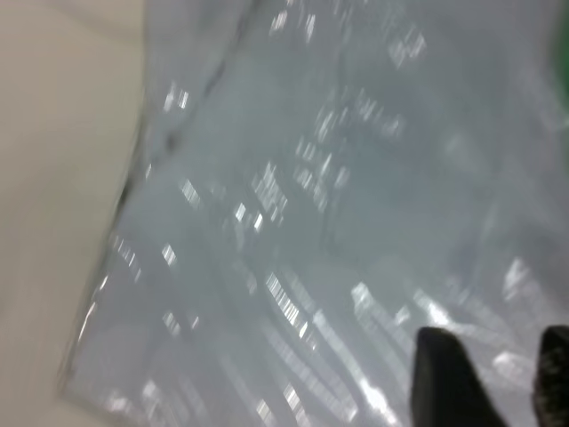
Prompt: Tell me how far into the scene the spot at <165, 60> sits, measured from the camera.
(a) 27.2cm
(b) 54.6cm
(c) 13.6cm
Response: (a)

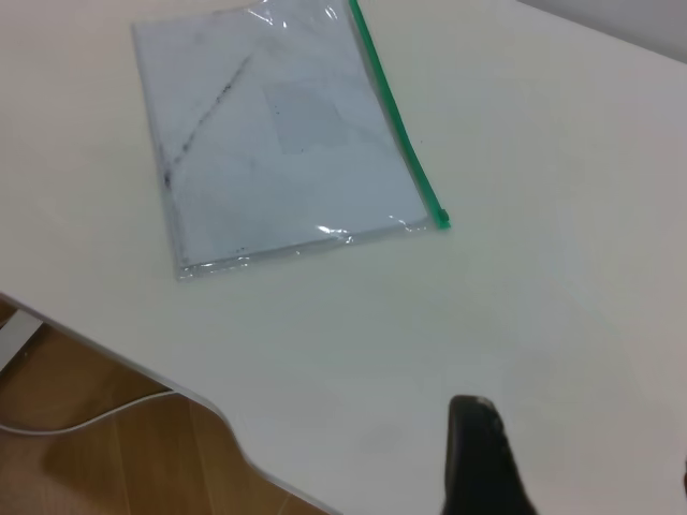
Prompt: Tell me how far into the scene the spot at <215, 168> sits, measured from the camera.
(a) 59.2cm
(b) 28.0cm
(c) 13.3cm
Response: (a)

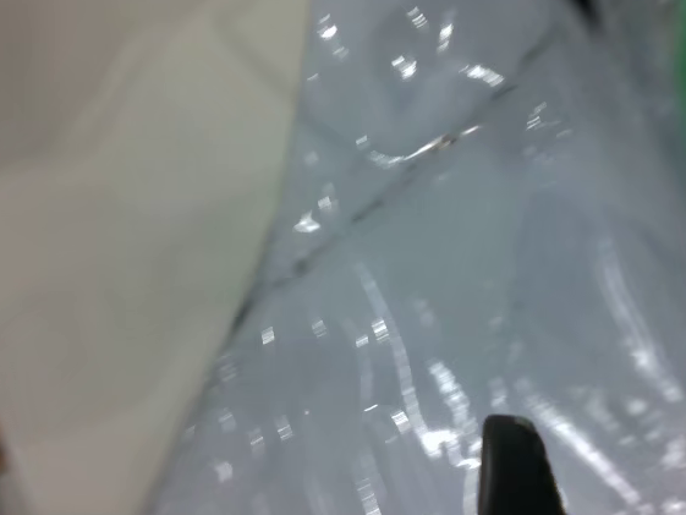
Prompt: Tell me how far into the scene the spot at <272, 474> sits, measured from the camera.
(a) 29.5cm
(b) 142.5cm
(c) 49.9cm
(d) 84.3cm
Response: (a)

